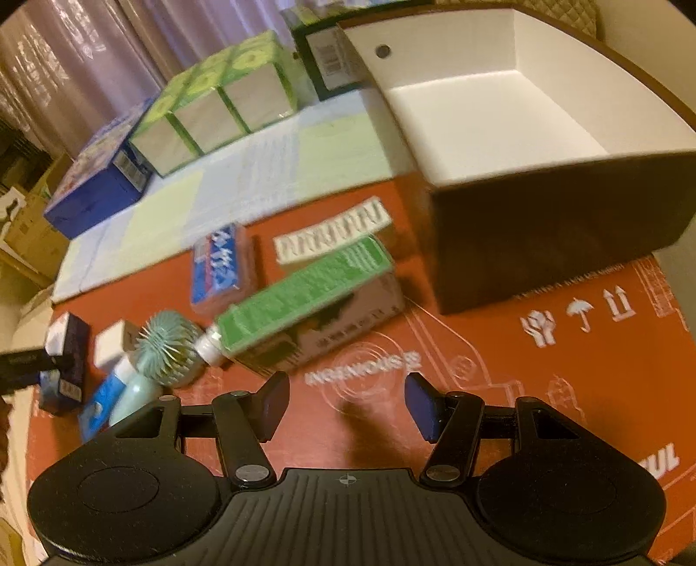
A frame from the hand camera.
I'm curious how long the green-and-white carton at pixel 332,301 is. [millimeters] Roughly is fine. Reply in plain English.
110 millimetres end to end.
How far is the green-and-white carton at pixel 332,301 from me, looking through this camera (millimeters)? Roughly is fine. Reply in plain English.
That's 186 millimetres.
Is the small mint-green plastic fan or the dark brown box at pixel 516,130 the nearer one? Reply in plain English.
Closer: the small mint-green plastic fan
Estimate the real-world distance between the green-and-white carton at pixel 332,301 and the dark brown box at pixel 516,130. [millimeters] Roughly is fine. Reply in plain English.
About 282 millimetres, straight-line.
